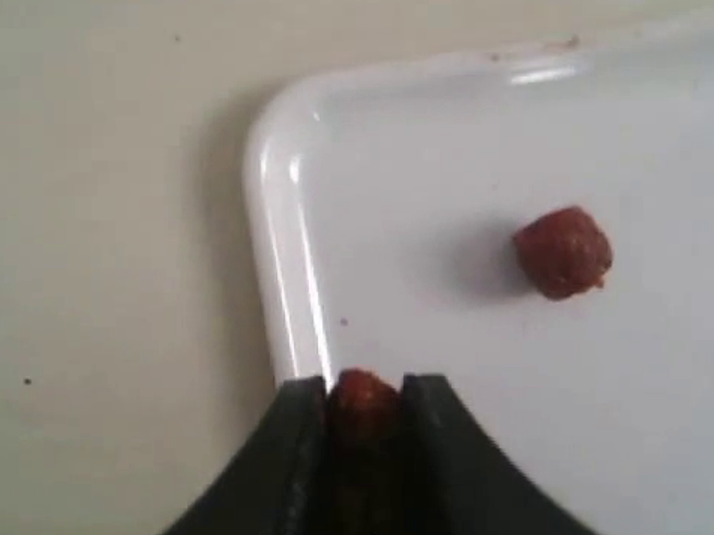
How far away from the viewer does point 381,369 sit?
0.233m

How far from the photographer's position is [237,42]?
23.2cm

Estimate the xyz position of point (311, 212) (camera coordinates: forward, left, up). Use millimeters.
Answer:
(231, 14, 18)

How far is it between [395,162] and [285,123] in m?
0.037

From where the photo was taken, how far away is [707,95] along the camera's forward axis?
24.7 centimetres

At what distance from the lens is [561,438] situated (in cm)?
23.9

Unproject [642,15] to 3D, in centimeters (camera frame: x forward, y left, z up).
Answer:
(24.7, -9.6, 8.5)

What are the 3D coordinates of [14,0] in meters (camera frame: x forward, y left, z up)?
(0.225, 0.105, 0.082)

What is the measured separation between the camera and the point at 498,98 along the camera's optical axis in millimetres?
238

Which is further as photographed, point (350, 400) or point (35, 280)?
point (35, 280)

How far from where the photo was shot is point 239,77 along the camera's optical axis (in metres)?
0.232

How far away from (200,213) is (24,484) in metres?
0.095

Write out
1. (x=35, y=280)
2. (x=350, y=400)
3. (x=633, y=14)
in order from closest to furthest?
(x=350, y=400), (x=35, y=280), (x=633, y=14)

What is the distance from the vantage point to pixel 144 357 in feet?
0.744

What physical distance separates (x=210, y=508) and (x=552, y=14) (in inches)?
8.35

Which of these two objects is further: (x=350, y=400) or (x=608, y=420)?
(x=608, y=420)

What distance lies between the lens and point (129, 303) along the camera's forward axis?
0.743 feet

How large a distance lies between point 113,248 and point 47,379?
0.143 ft

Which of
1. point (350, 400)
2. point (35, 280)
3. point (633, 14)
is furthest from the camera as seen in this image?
point (633, 14)

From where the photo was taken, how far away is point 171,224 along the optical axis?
22.8 cm

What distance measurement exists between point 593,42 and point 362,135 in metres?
0.081

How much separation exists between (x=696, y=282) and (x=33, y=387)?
21.1 cm
